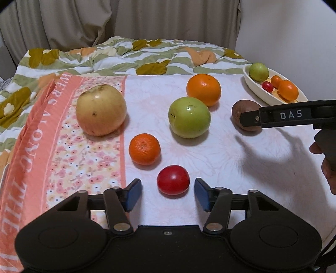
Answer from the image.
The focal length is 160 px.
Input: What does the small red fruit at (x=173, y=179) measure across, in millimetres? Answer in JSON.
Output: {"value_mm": 34}
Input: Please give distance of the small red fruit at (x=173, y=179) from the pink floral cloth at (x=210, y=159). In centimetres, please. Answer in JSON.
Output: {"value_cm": 6.5}
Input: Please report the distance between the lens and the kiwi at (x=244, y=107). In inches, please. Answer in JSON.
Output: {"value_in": 8.2}
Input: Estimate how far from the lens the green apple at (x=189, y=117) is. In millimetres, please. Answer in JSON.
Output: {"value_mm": 179}
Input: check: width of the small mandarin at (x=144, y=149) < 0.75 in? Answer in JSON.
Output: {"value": false}
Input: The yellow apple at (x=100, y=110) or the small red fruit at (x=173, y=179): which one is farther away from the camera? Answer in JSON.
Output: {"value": "yellow apple"}
